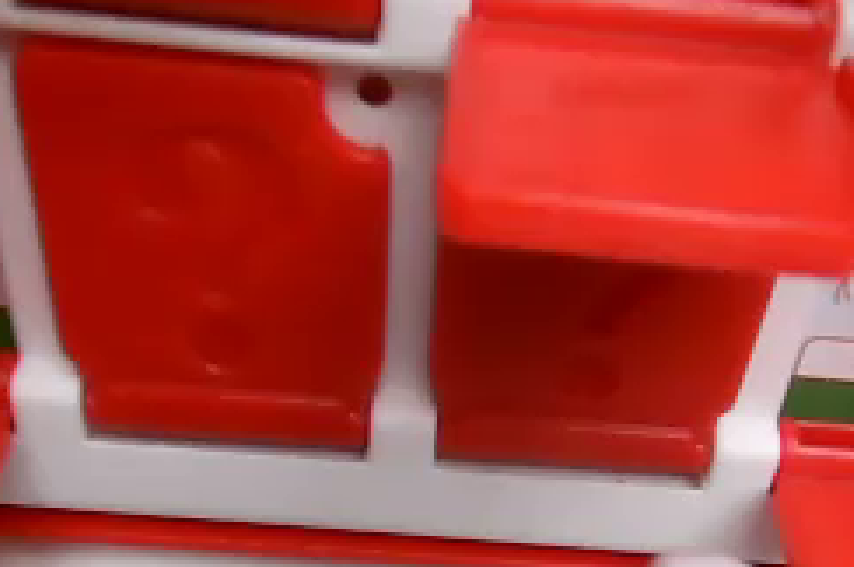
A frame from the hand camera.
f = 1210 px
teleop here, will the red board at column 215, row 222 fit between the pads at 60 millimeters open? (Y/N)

Y

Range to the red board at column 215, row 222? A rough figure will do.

95 millimeters from the camera.

